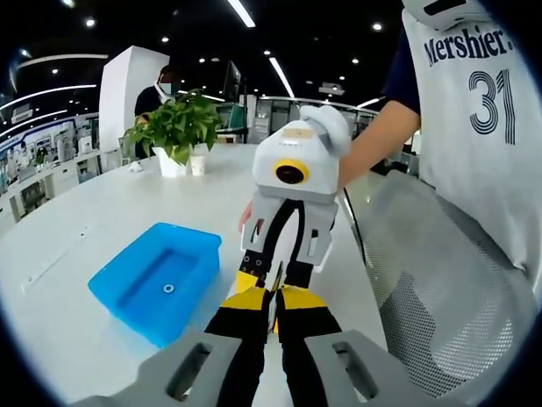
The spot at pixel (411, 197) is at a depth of 266 mm.
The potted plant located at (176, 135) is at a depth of 546 mm.
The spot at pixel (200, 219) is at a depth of 380 mm.
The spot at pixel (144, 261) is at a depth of 220 mm.
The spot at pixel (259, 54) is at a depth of 2991 mm.
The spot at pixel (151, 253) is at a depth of 237 mm.
